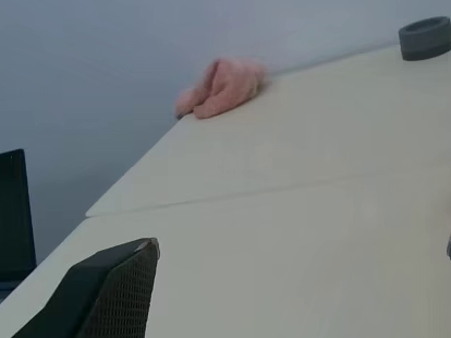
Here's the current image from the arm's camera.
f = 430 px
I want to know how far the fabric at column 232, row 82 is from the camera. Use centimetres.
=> 62.5 cm
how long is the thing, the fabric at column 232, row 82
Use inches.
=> 6.0 in
